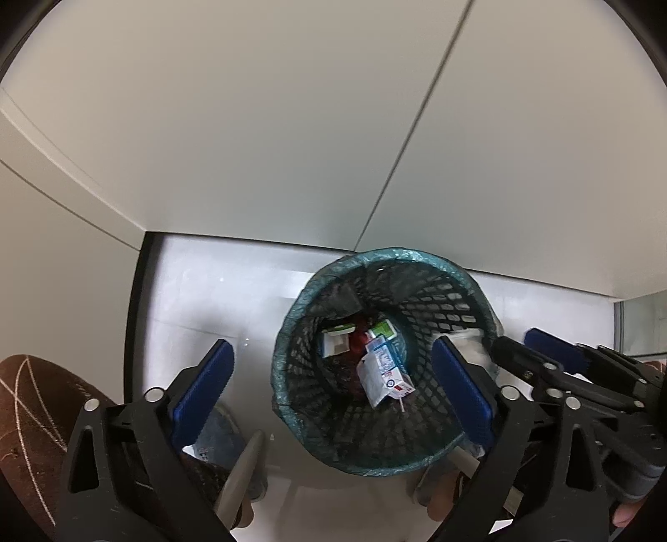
The white wrapper at (382,375) is how far from the camera?
40.3 centimetres
Let me know the depth of the spot at pixel (308,421).
25.6 centimetres
How far is the spot at pixel (450,133) from me, looking through this camera?
14.9 centimetres
I need to know: is the dark strip at (136,334) nearer the camera than the spot at pixel (349,288) is? Answer yes or no.
No
